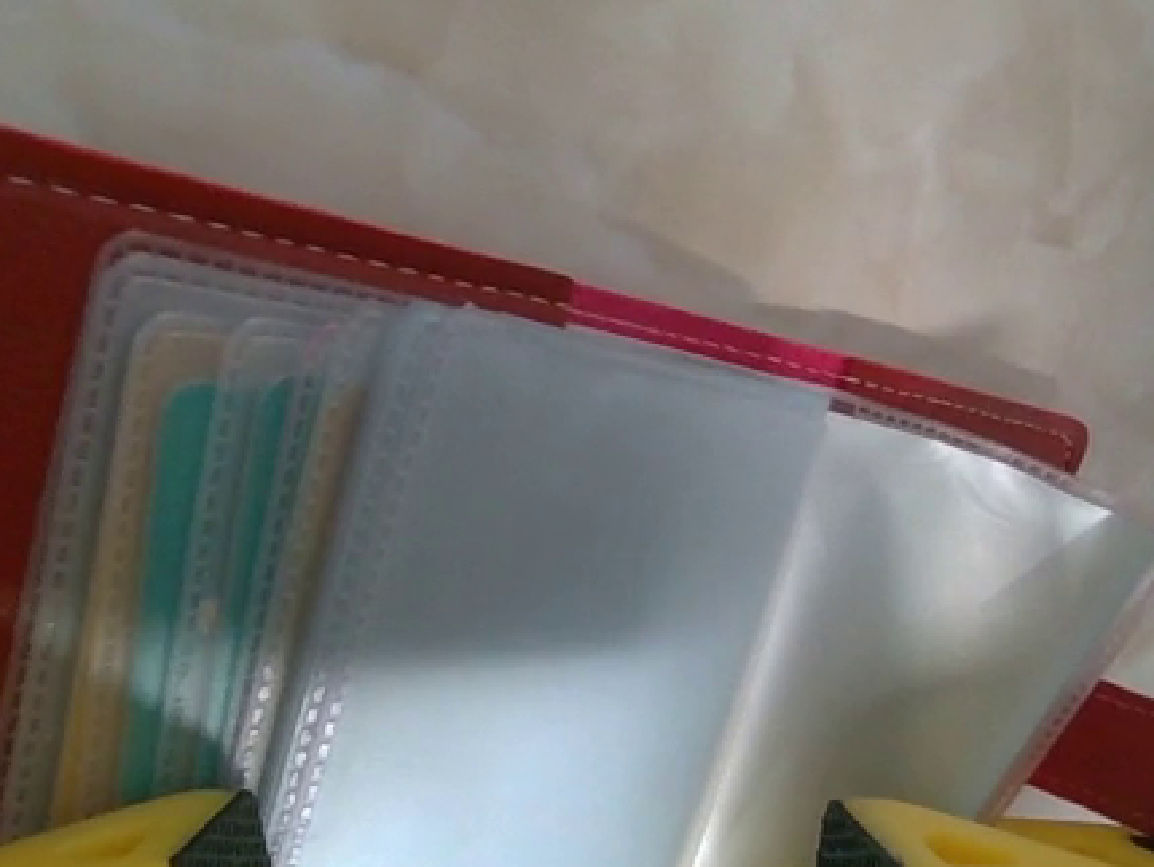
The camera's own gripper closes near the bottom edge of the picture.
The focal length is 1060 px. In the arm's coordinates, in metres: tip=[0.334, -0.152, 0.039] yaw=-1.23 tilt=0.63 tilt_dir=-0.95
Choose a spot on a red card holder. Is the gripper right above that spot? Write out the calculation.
Red card holder: pixel (14, 216)
Spot straight below the gripper: (462, 775)
Gap right in the picture ~ -0.033 m
Gap up in the picture ~ 0.054 m
Picture right, in the arm's axes = (cos(yaw), sin(yaw)) = (cos(-1.23), sin(-1.23)) = (0.334, -0.942)
Picture up, in the arm's axes = (-sin(yaw), cos(yaw)) = (0.942, 0.334)
Move = gap right * picture right + gap up * picture up = -0.033 * (0.334, -0.942) + 0.054 * (0.942, 0.334) = (0.040, 0.049) m
Goal = tip + move = (0.334, -0.152) + (0.040, 0.049) = (0.374, -0.103) m
Distance to move = sqrt(0.040**2 + 0.049**2) = 0.063 m
Lined up (within 0.02 m)? 0.063 >= 0.02, so no
